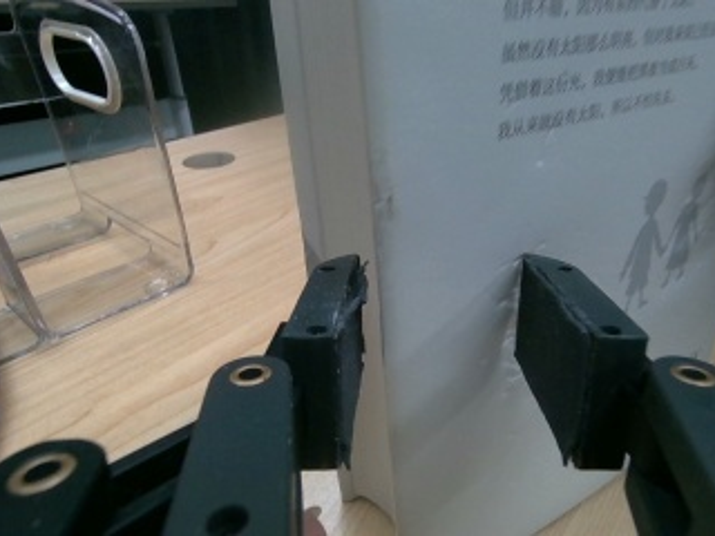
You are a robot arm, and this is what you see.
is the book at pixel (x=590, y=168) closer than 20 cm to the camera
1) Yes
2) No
1) Yes

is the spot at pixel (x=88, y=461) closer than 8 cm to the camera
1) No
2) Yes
2) Yes

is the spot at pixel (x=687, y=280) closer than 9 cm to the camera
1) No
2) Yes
1) No

